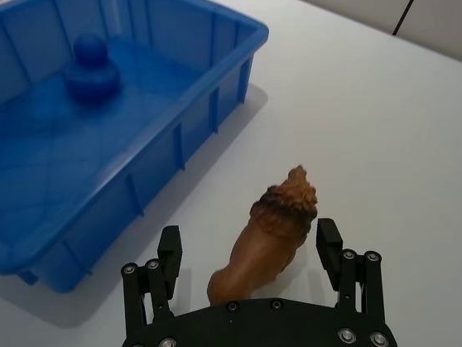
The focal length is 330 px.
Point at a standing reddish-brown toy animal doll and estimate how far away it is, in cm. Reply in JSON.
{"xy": [267, 230], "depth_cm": 17.0}
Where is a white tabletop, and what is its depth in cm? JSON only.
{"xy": [389, 115], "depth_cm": 32.4}
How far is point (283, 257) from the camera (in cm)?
17.1
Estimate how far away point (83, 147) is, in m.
0.25
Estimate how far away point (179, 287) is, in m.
0.20
